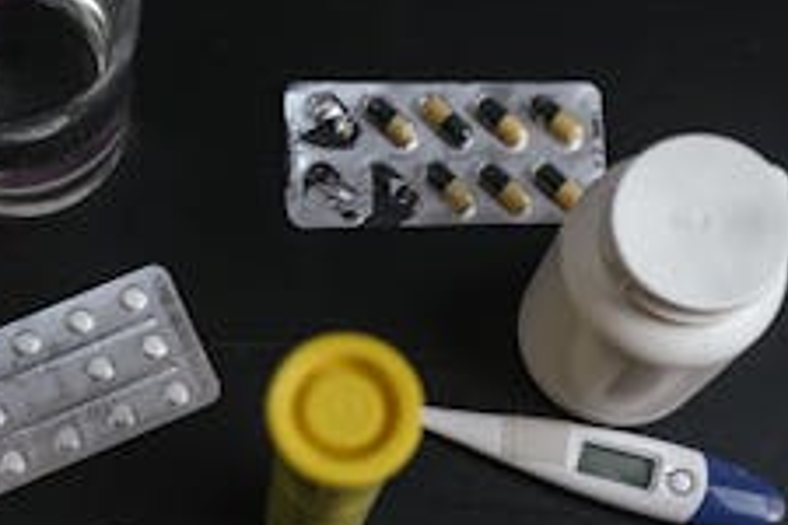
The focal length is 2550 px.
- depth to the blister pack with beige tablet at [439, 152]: 71.9 cm
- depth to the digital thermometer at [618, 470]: 68.5 cm
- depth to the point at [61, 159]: 69.2 cm
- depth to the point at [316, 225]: 71.3 cm
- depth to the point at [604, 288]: 63.0 cm
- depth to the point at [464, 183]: 71.5 cm
